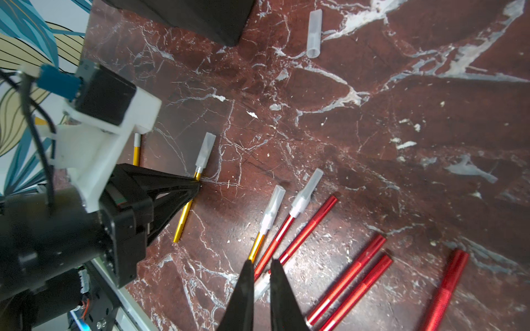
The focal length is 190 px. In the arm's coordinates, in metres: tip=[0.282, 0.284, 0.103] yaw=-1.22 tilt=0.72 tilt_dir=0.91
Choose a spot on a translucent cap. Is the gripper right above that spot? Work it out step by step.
Translucent cap: pixel (301, 202)
Going straight down, the gripper lands at: (300, 233)
Error right in the image ≈ 0.002 m
Error up in the image ≈ 0.027 m
Image right, in the arm's axes = (cos(yaw), sin(yaw)) = (cos(-1.22), sin(-1.22)) = (0.344, -0.939)
Image up, in the arm's axes = (-sin(yaw), cos(yaw)) = (0.939, 0.344)
Move = error right * image right + error up * image up = 0.002 * (0.344, -0.939) + 0.027 * (0.939, 0.344) = (0.026, 0.007) m
New position = tip + move = (0.282, 0.284) + (0.026, 0.007) = (0.308, 0.291) m
Distance to move = sqrt(0.026^2 + 0.007^2) = 0.027 m
Lined up (within 0.02 m)? 0.027 >= 0.02, so no
